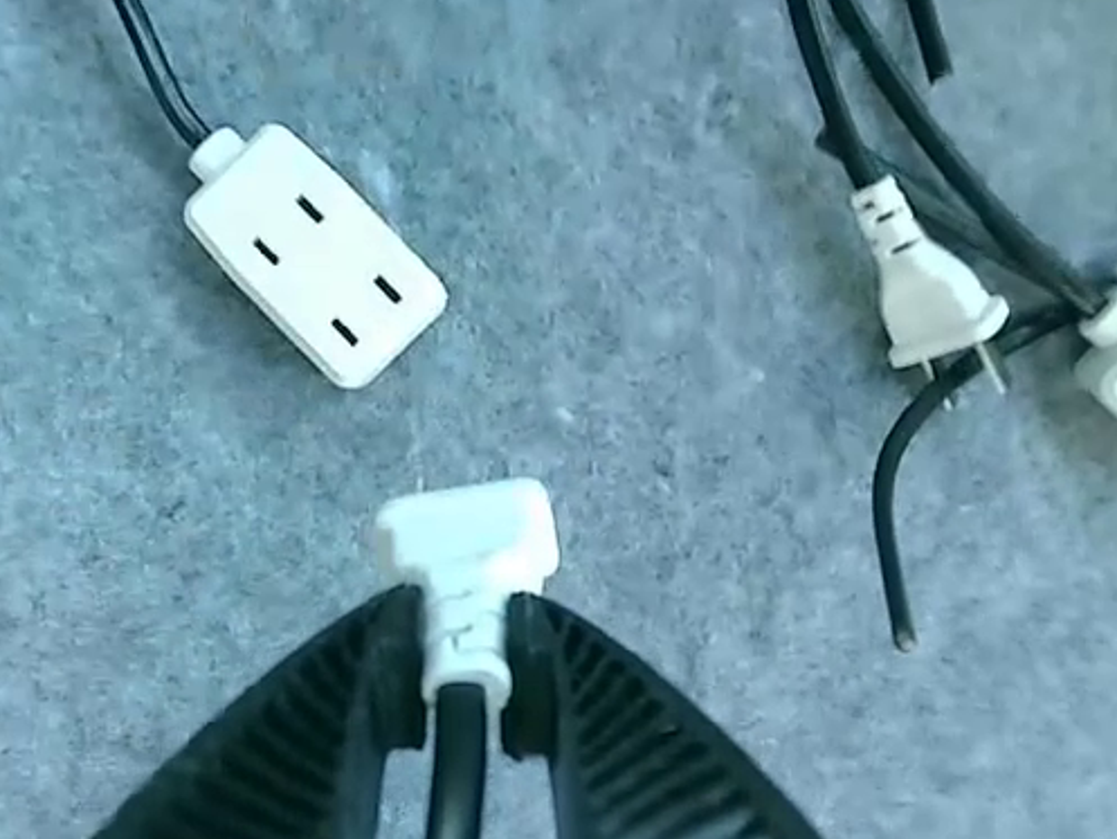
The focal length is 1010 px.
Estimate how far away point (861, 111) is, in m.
0.224
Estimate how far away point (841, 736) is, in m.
0.232
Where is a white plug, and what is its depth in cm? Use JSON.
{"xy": [311, 253], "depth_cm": 19.8}
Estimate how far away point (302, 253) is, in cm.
19.8
